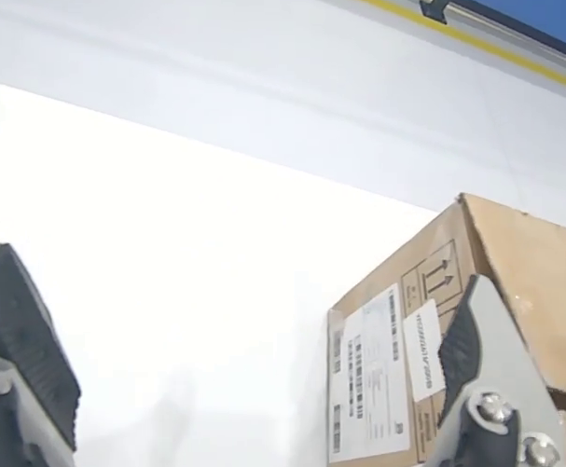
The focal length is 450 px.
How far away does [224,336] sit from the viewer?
332 mm

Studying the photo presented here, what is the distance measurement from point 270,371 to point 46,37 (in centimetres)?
134.9

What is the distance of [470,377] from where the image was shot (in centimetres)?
9.7

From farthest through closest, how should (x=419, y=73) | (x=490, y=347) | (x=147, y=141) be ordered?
1. (x=419, y=73)
2. (x=147, y=141)
3. (x=490, y=347)

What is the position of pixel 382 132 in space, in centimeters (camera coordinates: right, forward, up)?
(34.9, 162.9, 35.3)

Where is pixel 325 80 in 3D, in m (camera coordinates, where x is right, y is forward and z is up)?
(0.154, 1.670, 0.554)

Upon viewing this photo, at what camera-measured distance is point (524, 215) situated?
0.26 meters

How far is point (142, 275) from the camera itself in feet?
1.09

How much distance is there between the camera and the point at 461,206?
242 mm

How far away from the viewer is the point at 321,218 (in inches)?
16.88

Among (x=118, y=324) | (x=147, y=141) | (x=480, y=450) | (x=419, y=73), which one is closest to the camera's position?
(x=480, y=450)

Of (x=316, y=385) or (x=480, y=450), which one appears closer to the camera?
(x=480, y=450)

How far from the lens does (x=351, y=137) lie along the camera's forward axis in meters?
1.54

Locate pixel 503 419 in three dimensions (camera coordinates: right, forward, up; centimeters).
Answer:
(3.9, 7.9, -3.3)

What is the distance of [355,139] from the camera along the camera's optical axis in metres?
1.55

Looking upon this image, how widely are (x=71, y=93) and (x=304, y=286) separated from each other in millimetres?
1094

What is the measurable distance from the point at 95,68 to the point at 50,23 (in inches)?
8.68

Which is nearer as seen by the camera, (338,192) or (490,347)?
(490,347)

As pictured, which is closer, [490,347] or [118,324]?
[490,347]

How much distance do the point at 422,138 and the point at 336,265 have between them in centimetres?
142.7

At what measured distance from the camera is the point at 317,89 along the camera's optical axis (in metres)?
1.63

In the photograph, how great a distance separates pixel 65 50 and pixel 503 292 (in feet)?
4.63

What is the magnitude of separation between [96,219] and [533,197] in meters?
1.80
